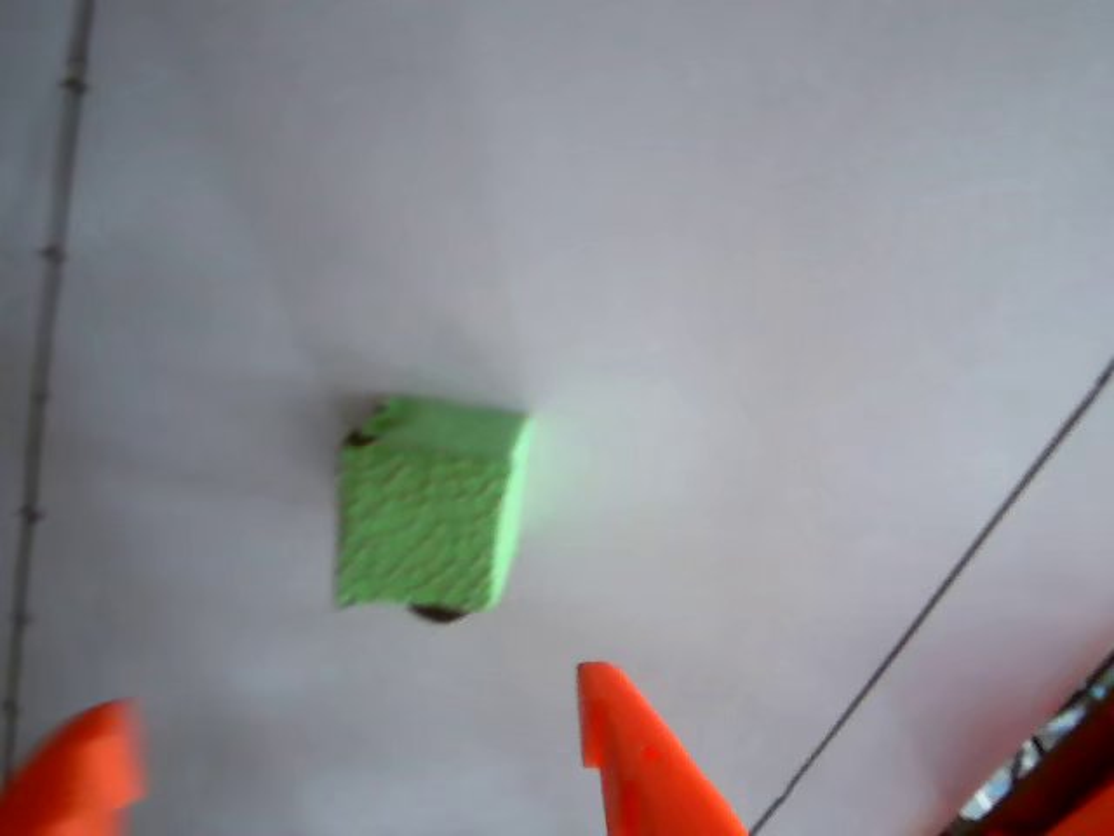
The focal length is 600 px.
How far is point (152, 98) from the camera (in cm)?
12.4
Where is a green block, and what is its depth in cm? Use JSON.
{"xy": [430, 471], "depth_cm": 10.7}
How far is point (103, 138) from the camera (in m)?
0.128
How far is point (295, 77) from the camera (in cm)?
12.0
